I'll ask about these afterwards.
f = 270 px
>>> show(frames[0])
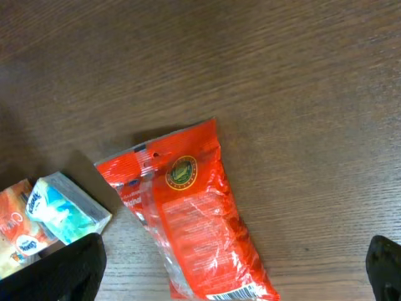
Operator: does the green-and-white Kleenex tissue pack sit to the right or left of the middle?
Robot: left
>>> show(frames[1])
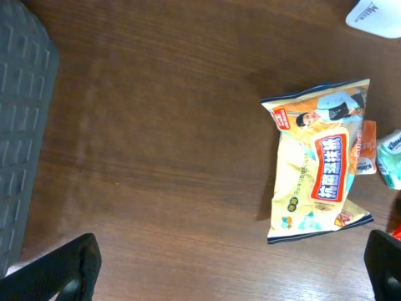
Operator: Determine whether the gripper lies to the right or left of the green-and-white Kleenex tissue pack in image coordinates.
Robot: left
